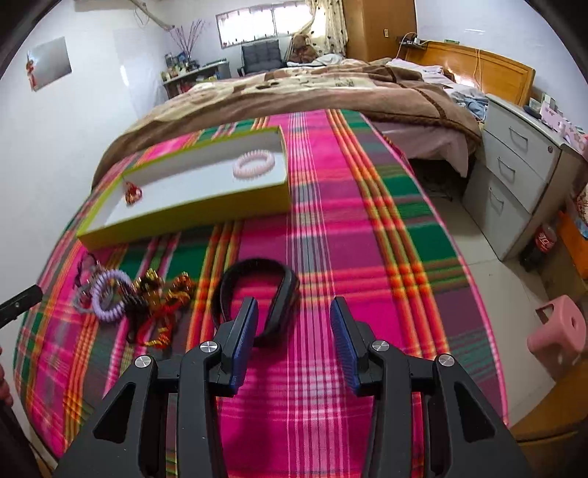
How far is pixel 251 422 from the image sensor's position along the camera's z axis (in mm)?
98

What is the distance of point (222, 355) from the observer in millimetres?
74

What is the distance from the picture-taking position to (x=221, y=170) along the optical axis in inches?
10.81

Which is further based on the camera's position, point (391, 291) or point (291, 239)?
point (291, 239)

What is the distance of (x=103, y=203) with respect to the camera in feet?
0.81

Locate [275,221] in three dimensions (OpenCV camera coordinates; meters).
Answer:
(-0.015, -0.022, 0.201)

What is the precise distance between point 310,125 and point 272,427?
1.309 feet

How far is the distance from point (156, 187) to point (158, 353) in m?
0.24

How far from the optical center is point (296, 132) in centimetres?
33.2

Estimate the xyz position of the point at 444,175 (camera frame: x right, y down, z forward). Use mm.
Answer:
(812, -380, 959)

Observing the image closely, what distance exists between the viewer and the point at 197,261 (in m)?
0.18

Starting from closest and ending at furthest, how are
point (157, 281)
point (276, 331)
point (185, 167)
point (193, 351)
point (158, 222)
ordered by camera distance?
point (193, 351) < point (276, 331) < point (157, 281) < point (158, 222) < point (185, 167)

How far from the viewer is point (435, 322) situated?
0.399 ft

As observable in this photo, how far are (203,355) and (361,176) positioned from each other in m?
0.23

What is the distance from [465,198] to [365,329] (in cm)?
112.9

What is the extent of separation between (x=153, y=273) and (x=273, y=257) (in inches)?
4.14

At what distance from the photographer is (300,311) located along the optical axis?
0.14 metres

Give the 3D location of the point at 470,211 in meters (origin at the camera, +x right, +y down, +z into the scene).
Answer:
(0.841, -0.164, 0.809)

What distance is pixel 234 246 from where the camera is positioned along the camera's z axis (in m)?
0.19

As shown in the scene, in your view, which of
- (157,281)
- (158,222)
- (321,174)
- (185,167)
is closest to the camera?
(157,281)

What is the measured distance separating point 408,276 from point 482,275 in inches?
31.48

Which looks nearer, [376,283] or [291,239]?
[376,283]

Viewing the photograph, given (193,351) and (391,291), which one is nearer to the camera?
(193,351)
